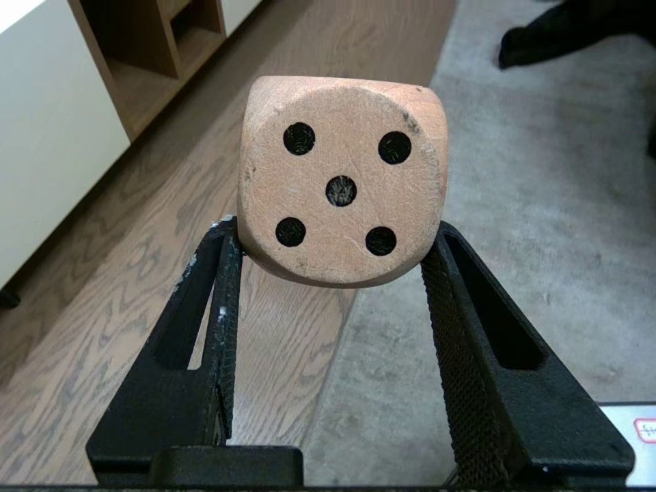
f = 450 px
The distance between the lens and pixel x=106, y=319 is 755 mm.
The range from the camera to the grey rug @ x=537, y=240 is 875 mm.
For pixel x=449, y=30 versus the wood floor @ x=141, y=286, the deeper object is pixel x=449, y=30.
Relative to the camera, pixel x=648, y=284 sits at a depth of 833 mm.
The distance from the camera to pixel x=305, y=59 is 1145 mm.
The distance from the camera to pixel x=633, y=303 is 812 mm.
